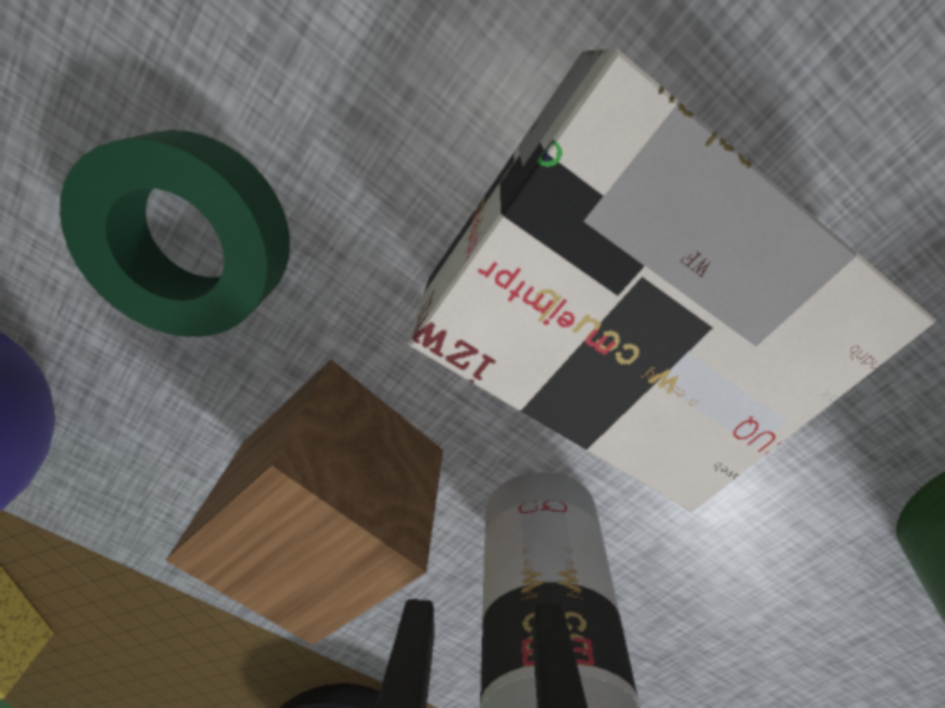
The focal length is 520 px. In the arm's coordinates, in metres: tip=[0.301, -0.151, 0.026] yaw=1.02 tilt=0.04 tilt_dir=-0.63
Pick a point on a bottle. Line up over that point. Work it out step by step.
Bottle: at (557, 567)
Where the gripper would land: (490, 339)
Offset right in the image ~ 0.023 m
Offset up in the image ~ -0.058 m
Image right, in the arm's axes = (cos(yaw), sin(yaw)) = (cos(1.02), sin(1.02)) = (0.523, 0.852)
Image up, in the arm's axes = (-sin(yaw), cos(yaw)) = (-0.852, 0.523)
Move = offset right * image right + offset up * image up = 0.023 * (0.523, 0.852) + (-0.058) * (-0.852, 0.523) = (0.061, -0.011) m
New position = tip + move = (0.301, -0.151) + (0.061, -0.011) = (0.362, -0.162) m
Length of the move = sqrt(0.061**2 + (-0.011)**2) = 0.062 m
Lined up before the move (within 0.02 m)? 0.062 >= 0.02, so no
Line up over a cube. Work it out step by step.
Cube: at (318, 509)
Where the gripper would land: (490, 339)
Offset right in the image ~ -0.046 m
Offset up in the image ~ -0.025 m
Image right, in the arm's axes = (cos(yaw), sin(yaw)) = (cos(1.02), sin(1.02)) = (0.523, 0.852)
Image up, in the arm's axes = (-sin(yaw), cos(yaw)) = (-0.852, 0.523)
Move = offset right * image right + offset up * image up = -0.046 * (0.523, 0.852) + (-0.025) * (-0.852, 0.523) = (-0.003, -0.052) m
New position = tip + move = (0.301, -0.151) + (-0.003, -0.052) = (0.298, -0.203) m
Length of the move = sqrt((-0.003)**2 + (-0.052)**2) = 0.052 m
Lined up before the move (within 0.02 m)? 0.052 >= 0.02, so no
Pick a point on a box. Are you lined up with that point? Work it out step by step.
Box: at (654, 291)
Where the gripper would land: (490, 339)
Offset right in the image ~ 0.037 m
Offset up in the image ~ 0.038 m
Image right, in the arm's axes = (cos(yaw), sin(yaw)) = (cos(1.02), sin(1.02)) = (0.523, 0.852)
Image up, in the arm's axes = (-sin(yaw), cos(yaw)) = (-0.852, 0.523)
Move = offset right * image right + offset up * image up = 0.037 * (0.523, 0.852) + 0.038 * (-0.852, 0.523) = (-0.013, 0.051) m
New position = tip + move = (0.301, -0.151) + (-0.013, 0.051) = (0.288, -0.100) m
Length of the move = sqrt((-0.013)**2 + 0.051**2) = 0.053 m
Lined up (within 0.02 m)? 0.053 >= 0.02, so no
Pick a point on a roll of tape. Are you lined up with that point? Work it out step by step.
Roll of tape: at (132, 250)
Where the gripper would land: (490, 339)
Offset right in the image ~ -0.106 m
Offset up in the image ~ 0.033 m
Image right, in the arm's axes = (cos(yaw), sin(yaw)) = (cos(1.02), sin(1.02)) = (0.523, 0.852)
Image up, in the arm's axes = (-sin(yaw), cos(yaw)) = (-0.852, 0.523)
Move = offset right * image right + offset up * image up = -0.106 * (0.523, 0.852) + 0.033 * (-0.852, 0.523) = (-0.084, -0.073) m
New position = tip + move = (0.301, -0.151) + (-0.084, -0.073) = (0.217, -0.224) m
Length of the move = sqrt((-0.084)**2 + (-0.073)**2) = 0.111 m
Lined up (within 0.02 m)? 0.111 >= 0.02, so no
